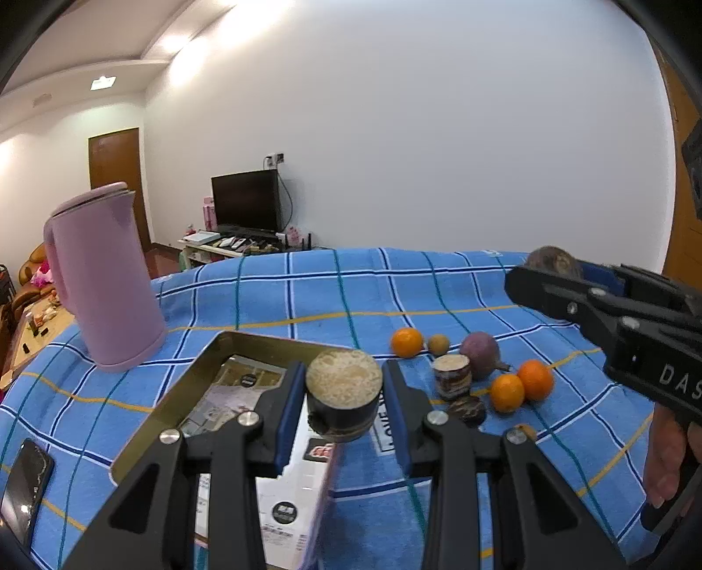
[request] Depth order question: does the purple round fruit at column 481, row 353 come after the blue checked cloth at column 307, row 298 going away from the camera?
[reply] no
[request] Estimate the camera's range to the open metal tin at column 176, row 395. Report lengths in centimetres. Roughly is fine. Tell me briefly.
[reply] 19 cm or so.
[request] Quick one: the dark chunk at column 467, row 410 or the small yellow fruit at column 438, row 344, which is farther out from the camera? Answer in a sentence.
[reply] The small yellow fruit is further away.
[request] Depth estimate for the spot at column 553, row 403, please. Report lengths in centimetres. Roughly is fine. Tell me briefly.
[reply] About 21 cm from the camera.
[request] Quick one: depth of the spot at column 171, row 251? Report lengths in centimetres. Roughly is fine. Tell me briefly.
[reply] Depth: 312 cm.
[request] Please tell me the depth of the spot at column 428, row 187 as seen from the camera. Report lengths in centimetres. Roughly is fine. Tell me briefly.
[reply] 127 cm, roughly.
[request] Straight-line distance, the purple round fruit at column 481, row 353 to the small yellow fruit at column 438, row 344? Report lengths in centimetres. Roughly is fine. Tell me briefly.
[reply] Straight line: 6 cm.
